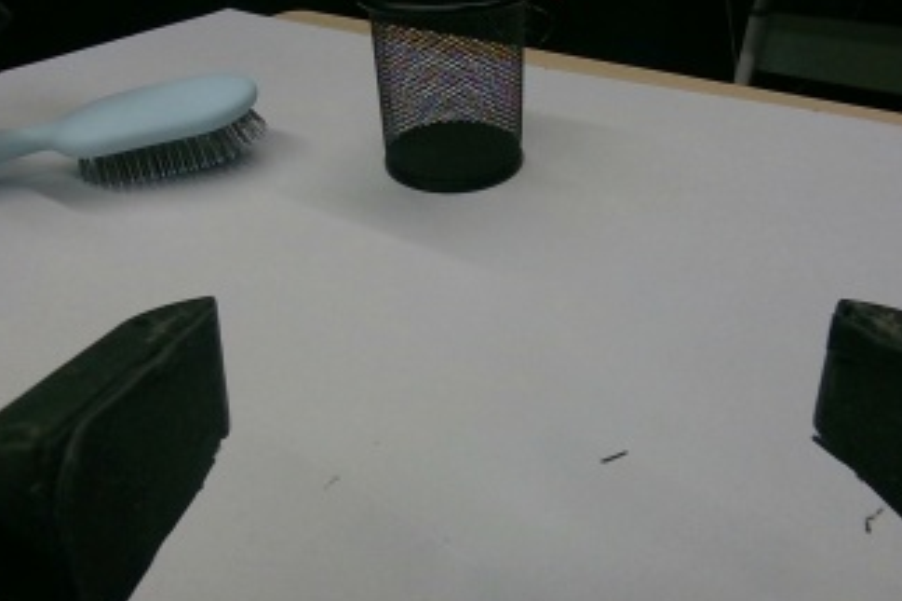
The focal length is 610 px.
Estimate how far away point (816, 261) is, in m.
0.278
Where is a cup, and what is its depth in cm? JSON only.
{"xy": [442, 9], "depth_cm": 27.4}
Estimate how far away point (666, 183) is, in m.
0.338
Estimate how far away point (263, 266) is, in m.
0.288
